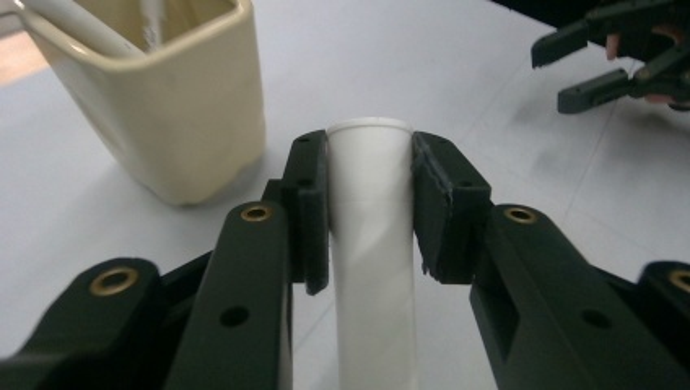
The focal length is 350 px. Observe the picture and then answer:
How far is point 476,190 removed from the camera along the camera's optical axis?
82mm

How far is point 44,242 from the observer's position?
20.0 cm

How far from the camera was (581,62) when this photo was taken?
36.7cm

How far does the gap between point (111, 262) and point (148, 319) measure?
0.55 inches

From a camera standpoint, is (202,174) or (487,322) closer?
(487,322)

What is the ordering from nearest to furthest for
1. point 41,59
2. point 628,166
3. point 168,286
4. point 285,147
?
point 168,286 < point 285,147 < point 628,166 < point 41,59

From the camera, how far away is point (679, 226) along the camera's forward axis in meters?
0.252

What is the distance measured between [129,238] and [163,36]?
11.7cm

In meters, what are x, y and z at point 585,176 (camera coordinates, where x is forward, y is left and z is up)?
(0.272, -0.188, 0.014)

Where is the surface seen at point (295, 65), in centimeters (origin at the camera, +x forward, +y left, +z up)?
(31.3, 4.3, 11.4)

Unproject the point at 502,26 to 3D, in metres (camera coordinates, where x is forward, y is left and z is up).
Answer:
(0.392, -0.178, 0.188)

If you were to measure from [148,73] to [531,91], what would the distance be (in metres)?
0.321

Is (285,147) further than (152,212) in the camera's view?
Yes

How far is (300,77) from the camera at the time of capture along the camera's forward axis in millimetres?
305

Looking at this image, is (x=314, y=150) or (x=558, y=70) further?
(x=558, y=70)

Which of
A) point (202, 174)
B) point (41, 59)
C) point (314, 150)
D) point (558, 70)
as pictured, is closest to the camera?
point (314, 150)

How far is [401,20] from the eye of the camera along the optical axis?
1.238 feet

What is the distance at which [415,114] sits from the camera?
0.293m

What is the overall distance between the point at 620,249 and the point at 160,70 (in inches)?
11.51

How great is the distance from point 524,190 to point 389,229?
0.639 feet

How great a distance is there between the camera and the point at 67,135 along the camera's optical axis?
0.245 meters

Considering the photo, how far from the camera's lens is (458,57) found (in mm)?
348

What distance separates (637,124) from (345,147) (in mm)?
341
